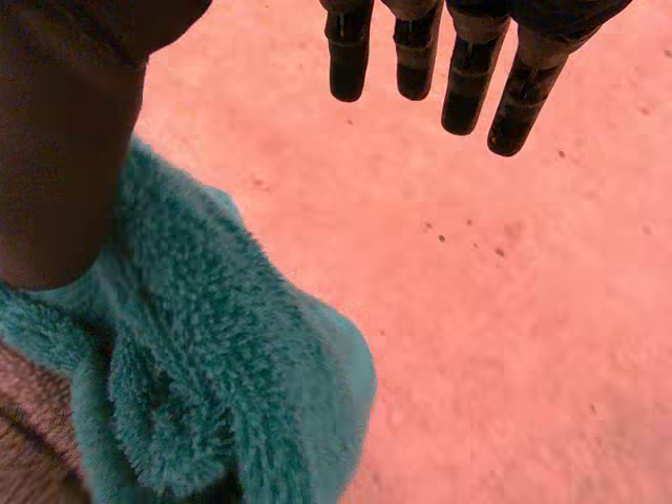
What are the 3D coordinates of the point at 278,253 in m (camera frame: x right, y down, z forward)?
(-0.072, 0.007, 0.554)

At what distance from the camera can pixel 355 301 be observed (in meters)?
0.544

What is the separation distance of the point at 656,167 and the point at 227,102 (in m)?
0.550

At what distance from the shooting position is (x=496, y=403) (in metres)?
0.526

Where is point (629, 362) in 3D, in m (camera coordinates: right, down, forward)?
(0.368, 0.142, 0.507)

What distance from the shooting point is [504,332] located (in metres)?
0.523

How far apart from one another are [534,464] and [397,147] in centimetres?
44.2

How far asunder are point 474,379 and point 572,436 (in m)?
0.140

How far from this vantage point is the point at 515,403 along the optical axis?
20.61 inches

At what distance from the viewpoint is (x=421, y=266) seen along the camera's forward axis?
534mm

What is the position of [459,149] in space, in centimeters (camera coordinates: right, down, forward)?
(16.2, -12.6, 52.6)

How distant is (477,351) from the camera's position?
1.732ft

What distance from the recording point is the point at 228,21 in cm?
55.6

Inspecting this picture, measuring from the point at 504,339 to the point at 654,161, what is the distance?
0.931ft

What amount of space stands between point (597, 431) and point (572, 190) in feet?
0.993

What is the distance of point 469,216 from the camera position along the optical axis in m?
0.526

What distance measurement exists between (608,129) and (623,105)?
0.033 metres

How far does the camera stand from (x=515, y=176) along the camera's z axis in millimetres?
519
